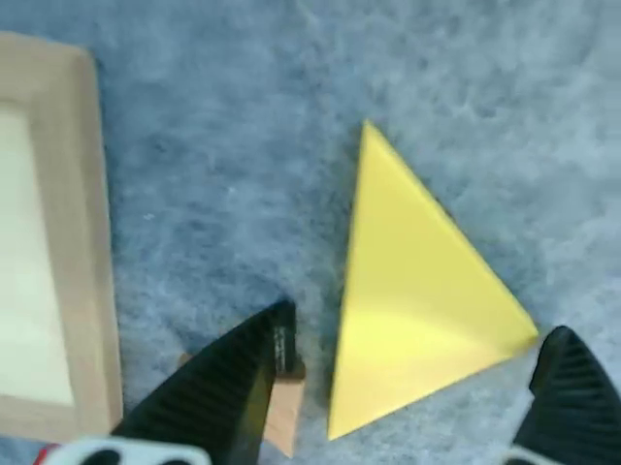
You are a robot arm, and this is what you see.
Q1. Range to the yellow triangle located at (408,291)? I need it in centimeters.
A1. About 10.0 centimeters.

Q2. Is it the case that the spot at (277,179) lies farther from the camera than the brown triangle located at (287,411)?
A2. No.

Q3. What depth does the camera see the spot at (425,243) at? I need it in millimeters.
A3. About 94 millimeters.

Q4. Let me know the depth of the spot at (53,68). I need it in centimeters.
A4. About 7.5 centimeters.

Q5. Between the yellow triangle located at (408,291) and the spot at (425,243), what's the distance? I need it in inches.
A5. About 0.5 inches.

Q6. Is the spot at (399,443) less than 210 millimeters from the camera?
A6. Yes.

